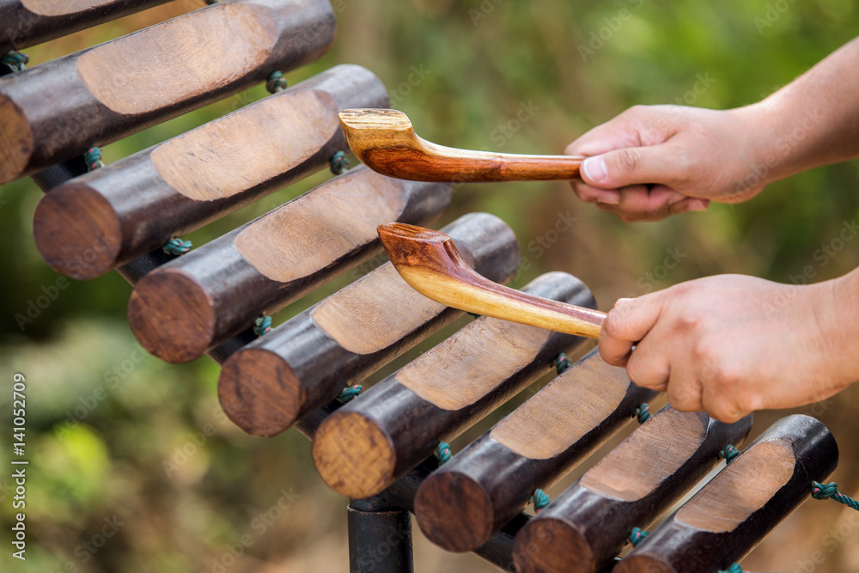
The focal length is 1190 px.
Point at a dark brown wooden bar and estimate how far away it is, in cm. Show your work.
Location: (197, 175)
Edges: (40, 252), (383, 85)
Size in pixels = sqrt((383 - 40)**2 + (252 - 85)**2) = 381 px
Actual size ~ 25.1 cm
Distance = focal length * actual size / size in pixels = 1190 * 25.1 / 381 = 78.4 cm
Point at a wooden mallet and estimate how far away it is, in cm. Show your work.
Location: (441, 161)
Edges: (343, 131), (575, 178)
Size in pixels = sqrt((575 - 343)**2 + (178 - 131)**2) = 237 px
Actual size ~ 15.9 cm
Distance = focal length * actual size / size in pixels = 1190 * 15.9 / 237 = 79.8 cm
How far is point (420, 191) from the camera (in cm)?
88.7
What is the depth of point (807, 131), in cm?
90.8
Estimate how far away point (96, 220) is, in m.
0.734
